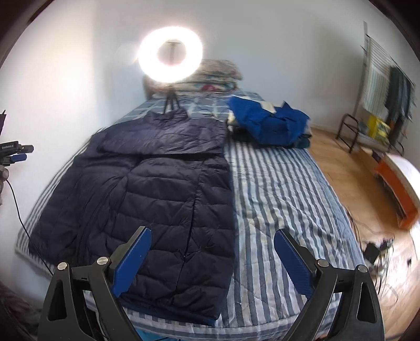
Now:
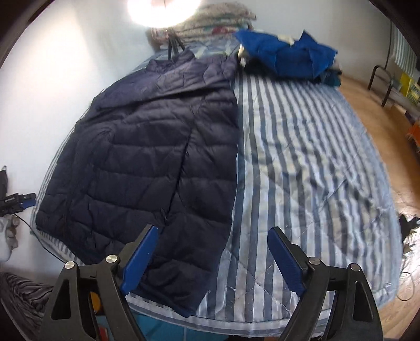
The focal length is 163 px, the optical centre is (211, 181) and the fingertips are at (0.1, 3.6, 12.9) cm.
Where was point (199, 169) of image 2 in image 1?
[207, 221]
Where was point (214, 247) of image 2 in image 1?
[226, 273]
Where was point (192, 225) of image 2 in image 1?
[207, 260]
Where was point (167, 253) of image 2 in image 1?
[188, 281]
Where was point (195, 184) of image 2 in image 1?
[205, 231]
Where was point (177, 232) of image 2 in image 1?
[195, 265]
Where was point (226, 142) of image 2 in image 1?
[225, 202]
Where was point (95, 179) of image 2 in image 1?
[112, 220]
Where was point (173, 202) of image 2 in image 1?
[189, 244]
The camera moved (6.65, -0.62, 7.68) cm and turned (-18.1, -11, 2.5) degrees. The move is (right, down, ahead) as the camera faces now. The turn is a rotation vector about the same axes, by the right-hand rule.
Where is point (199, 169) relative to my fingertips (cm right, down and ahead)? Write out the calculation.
In image 1: (207, 221)
Lens distortion: small
With the camera's turn undone = (207, 221) rotated by (18.1, 11, -2.5) degrees = (239, 168)
Parallax in x = 239 - 199 = 40 px
Pixels from centre = 239 - 211 = 28 px
Depth = (focal length · move right - pixels from centre · move ahead) / parallax = (163 · 6.65 - 28 · 7.68) / 40 = (1083.95 - 215.04) / 40 = 868.91 / 40 = 21.7 cm
Right of the camera = (x - centre x) · depth / focal length = (199 - 211) · 21.7 / 163 = -1.6 cm
Down from the camera = (y - centre y) · depth / focal length = (169 - 181) · 21.7 / 163 = -1.6 cm
Offset = (right, down, depth) - fingertips = (-1.6, -1.6, 21.7) - (0.1, 3.6, 12.9) = (-1.7, -5.2, 8.8) cm
Between the fingers? no
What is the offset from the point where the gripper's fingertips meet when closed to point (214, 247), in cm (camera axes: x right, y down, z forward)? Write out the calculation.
In image 1: (226, 273)
Lens distortion: large, but it mostly cancels out here
With the camera's turn undone = (226, 273) rotated by (18.1, 11, -2.5) degrees = (258, 214)
Parallax in x = 258 - 214 = 44 px
Pixels from centre = 258 - 211 = 47 px
Depth = (focal length · move right - pixels from centre · move ahead) / parallax = (163 · 6.65 - 47 · 7.68) / 44 = (1083.95 - 360.96) / 44 = 722.99 / 44 = 16.4 cm
Right of the camera ≈ 0.3 cm
Down from the camera ≈ 7.0 cm
Offset = (right, down, depth) - fingertips = (0.3, 7.0, 16.4) - (0.1, 3.6, 12.9) = (0.2, 3.4, 3.5) cm
Between the fingers? no
